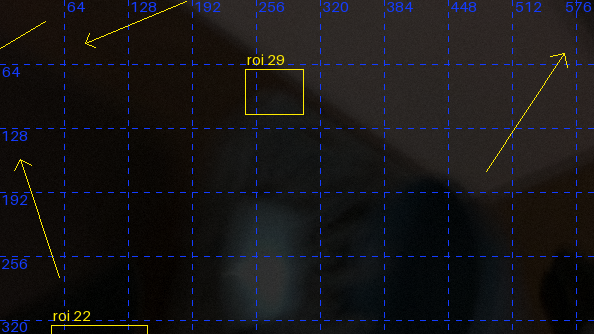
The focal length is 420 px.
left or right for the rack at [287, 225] Left
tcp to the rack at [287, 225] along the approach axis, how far 24.3 centimeters
